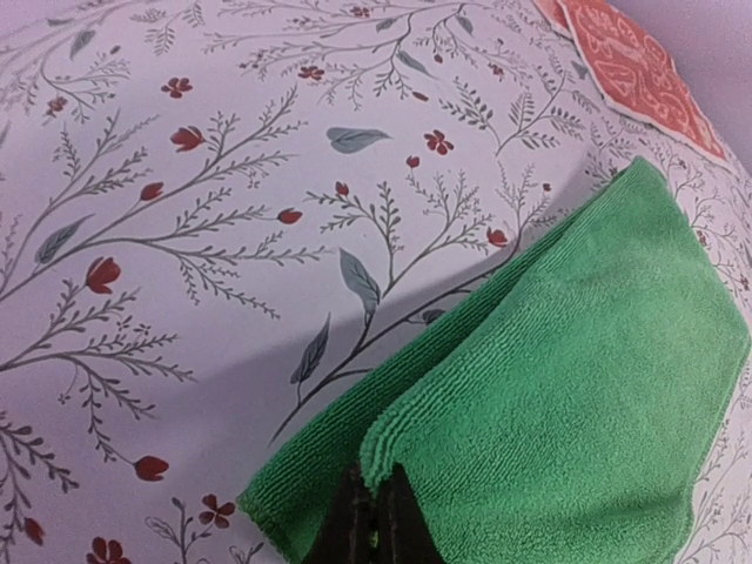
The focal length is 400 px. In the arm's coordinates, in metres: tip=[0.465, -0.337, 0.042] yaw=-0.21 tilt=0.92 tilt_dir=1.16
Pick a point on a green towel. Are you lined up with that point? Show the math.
Green towel: at (549, 417)
Where the gripper would land, going straight down: (346, 473)
Gap right in the image ≈ 0.076 m
Gap up in the image ≈ 0.016 m
Image right, in the arm's axes = (cos(yaw), sin(yaw)) = (cos(-0.21), sin(-0.21)) = (0.978, -0.208)
Image up, in the arm's axes = (-sin(yaw), cos(yaw)) = (0.208, 0.978)
Move = gap right × image right + gap up × image up = 0.076 × (0.978, -0.208) + 0.016 × (0.208, 0.978) = (0.078, 0.000) m
Goal = tip + move = (0.465, -0.337) + (0.078, 0.000) = (0.543, -0.337) m
Distance to move = √(0.078² + 0.000²) = 0.078 m
Lined up (within 0.02 m)? 0.078 ≥ 0.02, so no
